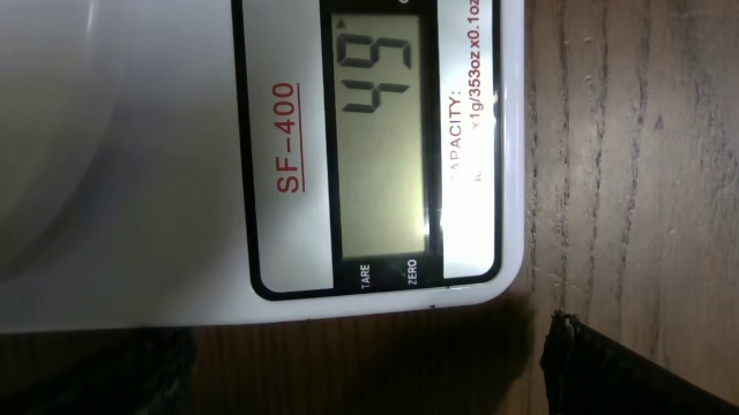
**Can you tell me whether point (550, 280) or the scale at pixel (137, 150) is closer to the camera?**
Out of point (550, 280) and the scale at pixel (137, 150), closest to the camera is the scale at pixel (137, 150).

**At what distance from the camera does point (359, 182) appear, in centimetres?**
The distance from the camera to point (359, 182) is 8.2 cm.

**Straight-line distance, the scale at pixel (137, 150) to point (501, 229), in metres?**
As the crow flies, the scale at pixel (137, 150) to point (501, 229) is 0.080 m.

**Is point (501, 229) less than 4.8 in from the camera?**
yes

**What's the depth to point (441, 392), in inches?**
Along the camera's viewing axis, point (441, 392) is 4.1 in out.

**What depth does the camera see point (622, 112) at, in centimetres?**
From where the picture was taken, point (622, 112) is about 9.8 cm away.

